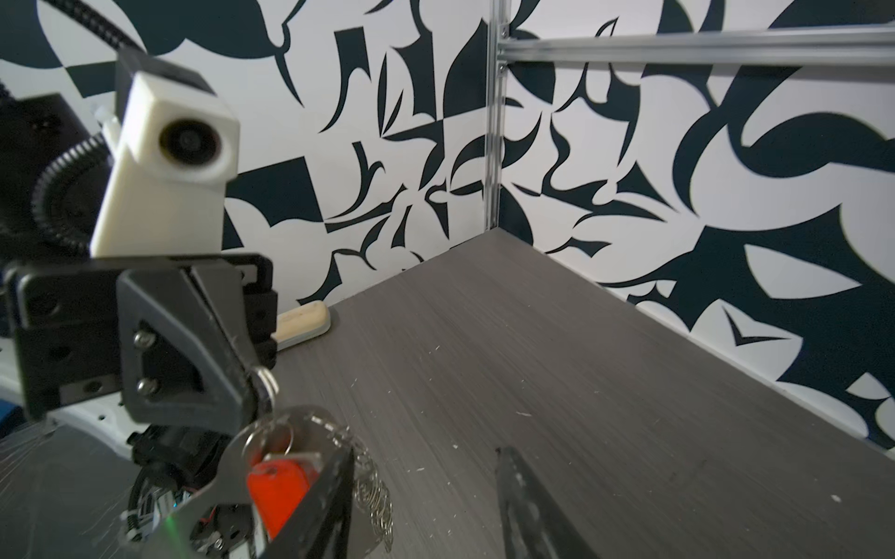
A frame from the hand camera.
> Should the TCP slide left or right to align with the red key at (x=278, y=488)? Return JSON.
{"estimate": "left"}
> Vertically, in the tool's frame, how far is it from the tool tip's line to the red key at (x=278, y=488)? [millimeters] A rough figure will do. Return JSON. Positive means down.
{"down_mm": 10}
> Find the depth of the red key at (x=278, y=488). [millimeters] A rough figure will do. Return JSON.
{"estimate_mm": 98}
